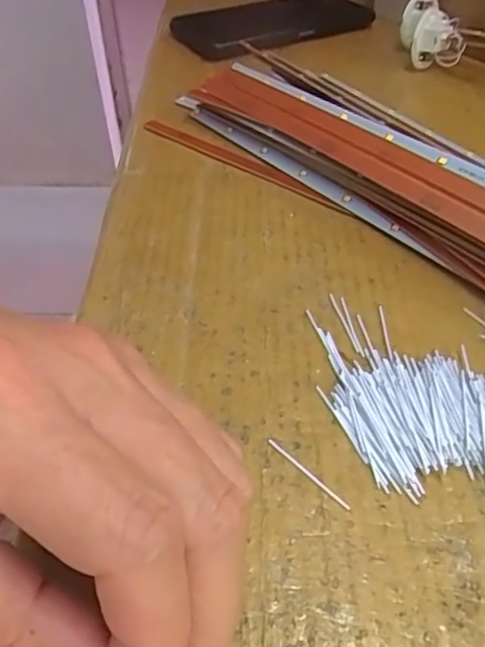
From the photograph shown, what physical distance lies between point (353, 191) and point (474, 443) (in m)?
0.149

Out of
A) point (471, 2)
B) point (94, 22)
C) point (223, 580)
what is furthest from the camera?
point (94, 22)

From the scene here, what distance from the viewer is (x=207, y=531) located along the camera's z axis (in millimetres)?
125

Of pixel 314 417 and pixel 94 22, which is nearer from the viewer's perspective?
pixel 314 417

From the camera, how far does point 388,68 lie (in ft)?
1.455

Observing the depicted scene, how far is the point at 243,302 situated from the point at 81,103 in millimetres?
1468

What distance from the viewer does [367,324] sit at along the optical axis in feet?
0.808

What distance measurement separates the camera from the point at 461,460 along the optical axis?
0.196m

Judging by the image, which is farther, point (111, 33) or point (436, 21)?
point (111, 33)

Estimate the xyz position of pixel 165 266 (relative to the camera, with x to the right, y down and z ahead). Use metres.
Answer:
(-0.036, -0.027, 0.273)

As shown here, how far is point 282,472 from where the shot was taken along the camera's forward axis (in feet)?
0.638

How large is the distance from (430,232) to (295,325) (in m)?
0.080

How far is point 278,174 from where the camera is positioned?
0.328 meters

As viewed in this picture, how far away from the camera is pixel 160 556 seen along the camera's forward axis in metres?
0.110

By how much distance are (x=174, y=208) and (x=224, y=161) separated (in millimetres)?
58

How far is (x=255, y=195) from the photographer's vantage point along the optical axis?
0.315 m

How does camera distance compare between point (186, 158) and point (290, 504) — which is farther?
point (186, 158)

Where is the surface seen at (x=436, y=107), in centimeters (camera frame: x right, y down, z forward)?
(13.2, -14.7, 40.0)

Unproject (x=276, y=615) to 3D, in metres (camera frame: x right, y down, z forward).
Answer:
(0.010, 0.083, 0.162)

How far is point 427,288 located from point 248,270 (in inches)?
3.21

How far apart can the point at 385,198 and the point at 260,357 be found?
0.107 meters

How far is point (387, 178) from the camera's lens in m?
0.276

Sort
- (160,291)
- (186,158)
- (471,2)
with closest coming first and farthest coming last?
(160,291) < (186,158) < (471,2)
